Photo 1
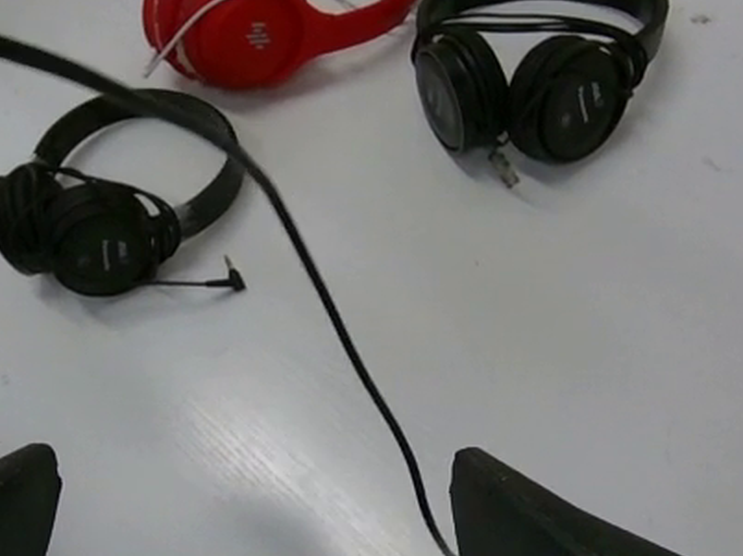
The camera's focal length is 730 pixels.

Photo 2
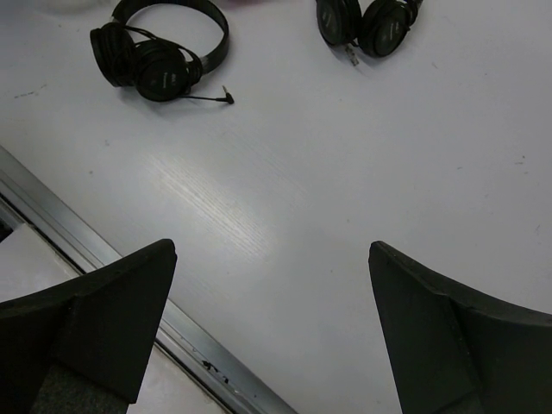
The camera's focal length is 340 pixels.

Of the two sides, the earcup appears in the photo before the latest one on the right.
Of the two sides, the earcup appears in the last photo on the left.
